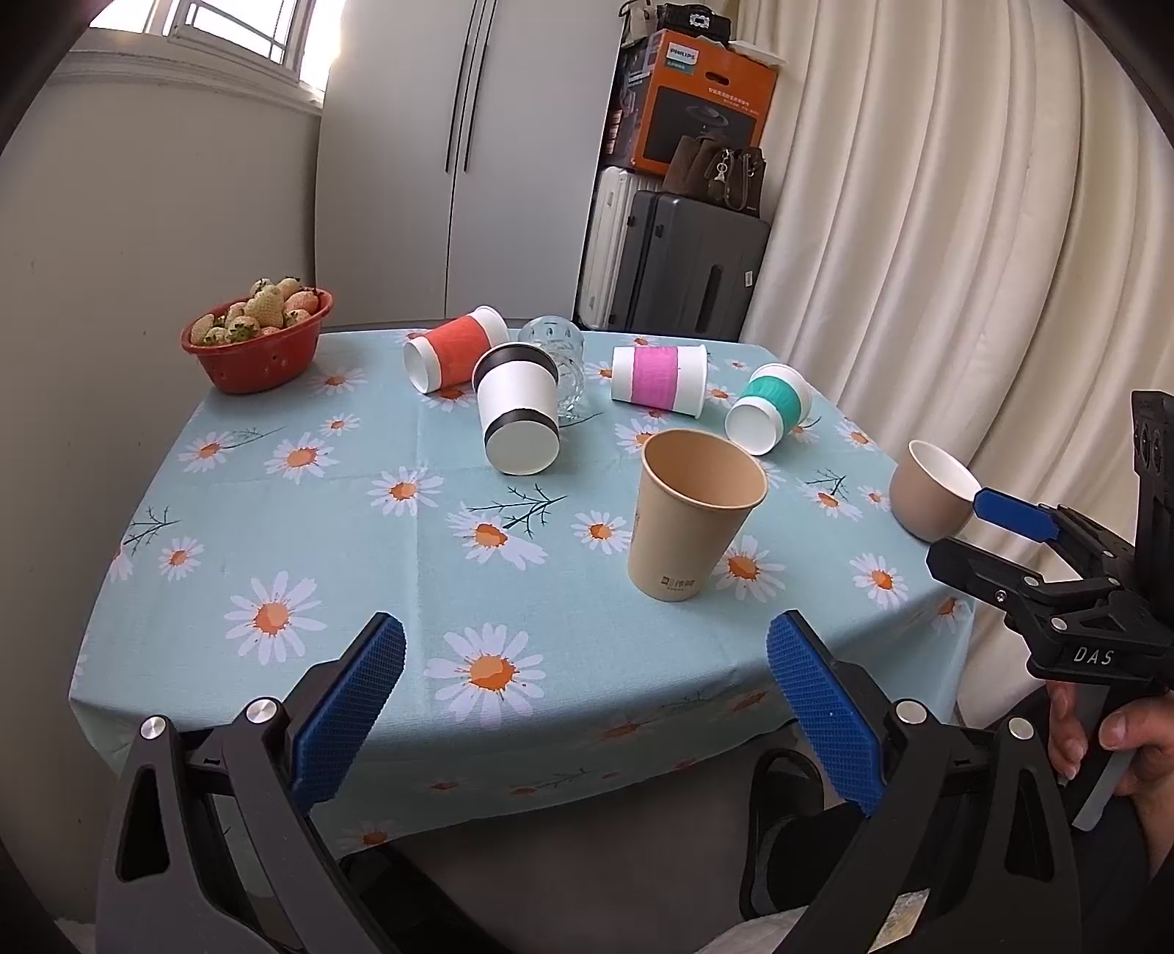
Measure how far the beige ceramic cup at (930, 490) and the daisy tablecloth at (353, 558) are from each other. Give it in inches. About 18 in apart.
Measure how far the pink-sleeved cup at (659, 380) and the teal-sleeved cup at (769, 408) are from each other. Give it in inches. About 4 in apart.
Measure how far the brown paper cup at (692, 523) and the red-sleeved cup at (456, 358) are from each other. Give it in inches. About 11 in apart.
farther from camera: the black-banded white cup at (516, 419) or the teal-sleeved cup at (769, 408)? the teal-sleeved cup
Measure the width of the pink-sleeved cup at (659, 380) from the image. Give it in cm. Something like 6 cm.
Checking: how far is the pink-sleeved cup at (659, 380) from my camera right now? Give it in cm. Its depth is about 43 cm.
